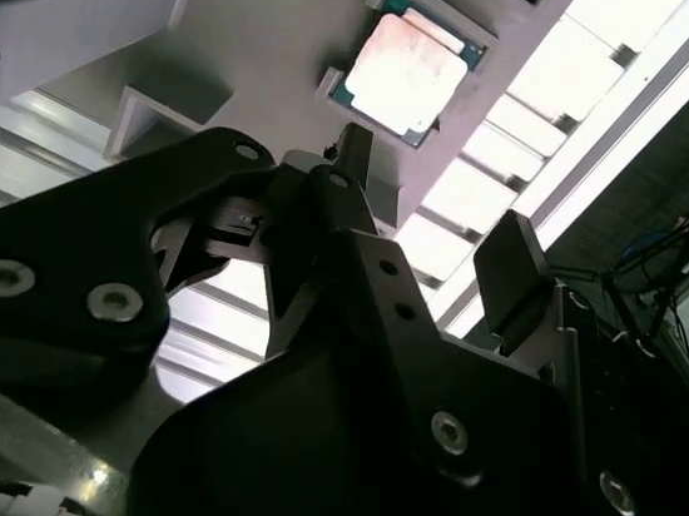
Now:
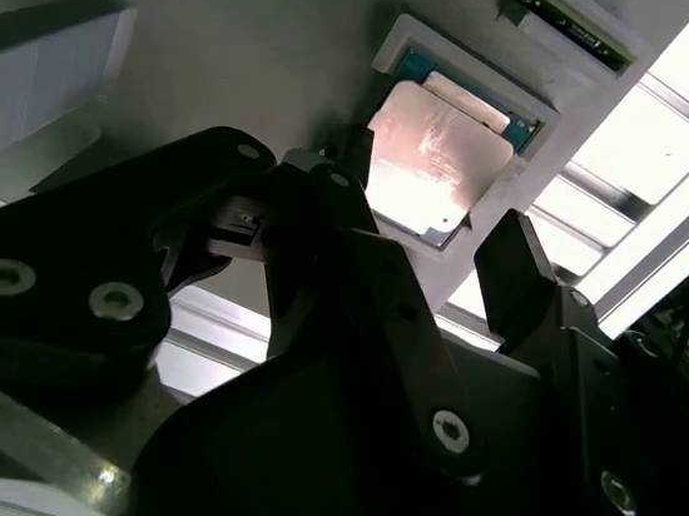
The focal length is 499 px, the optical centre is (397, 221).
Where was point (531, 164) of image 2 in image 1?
[482, 82]
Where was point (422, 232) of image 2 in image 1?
[403, 133]
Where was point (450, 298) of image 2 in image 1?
[424, 200]
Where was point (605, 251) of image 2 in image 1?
[545, 160]
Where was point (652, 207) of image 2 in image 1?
[579, 123]
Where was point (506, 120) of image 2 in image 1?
[462, 45]
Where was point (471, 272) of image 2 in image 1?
[442, 174]
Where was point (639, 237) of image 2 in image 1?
[570, 149]
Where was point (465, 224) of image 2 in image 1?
[434, 127]
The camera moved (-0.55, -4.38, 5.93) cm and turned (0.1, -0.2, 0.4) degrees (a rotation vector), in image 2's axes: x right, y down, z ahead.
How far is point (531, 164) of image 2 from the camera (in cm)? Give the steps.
Match in image 1: (482, 82)
Lens distortion: small
Corrected for the turn = (482, 82) rotated by (-0.1, 0.2, -0.4) degrees = (483, 82)
Parallax in y = 82 - 164 = -82 px
Pixels from centre = 82 - 221 = -139 px
Depth = (focal length * move down - pixels from centre * move ahead) / parallax = (499 * (-4.38) - (-139) * 5.93) / (-82) = (-2185.62 - (-824.27)) / (-82) = -1361.35 / (-82) = 16.6 cm
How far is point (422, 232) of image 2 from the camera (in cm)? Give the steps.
Match in image 1: (403, 133)
Lens distortion: small
Corrected for the turn = (403, 133) rotated by (-0.1, 0.2, -0.4) degrees = (404, 134)
Parallax in y = 134 - 232 = -98 px
Pixels from centre = 134 - 221 = -87 px
Depth = (focal length * move down - pixels from centre * move ahead) / parallax = (499 * (-4.38) - (-87) * 5.93) / (-98) = (-2185.62 - (-515.91)) / (-98) = -1669.71 / (-98) = 17.0 cm
